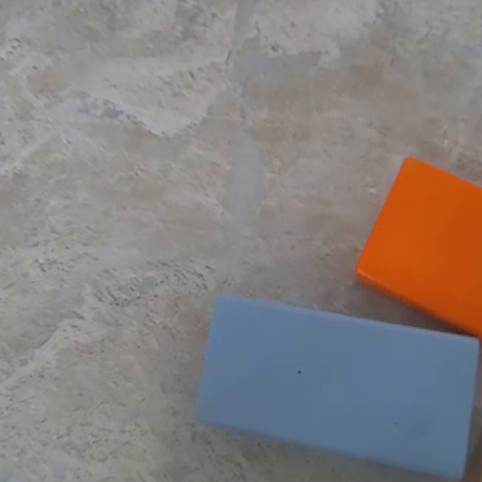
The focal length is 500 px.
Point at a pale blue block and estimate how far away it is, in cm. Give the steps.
Location: (356, 387)
Endpoints: (205, 362), (472, 409)
Apparent span = √((472 - 205)² + (409 - 362)²) = 271 px
True span ≈ 6.2 cm
Distance from the camera = focal length · true span / apparent span = 500 · 6.2 / 271 = 11.4 cm
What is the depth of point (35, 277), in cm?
14.6
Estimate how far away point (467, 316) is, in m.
0.113
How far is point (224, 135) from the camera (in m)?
0.143
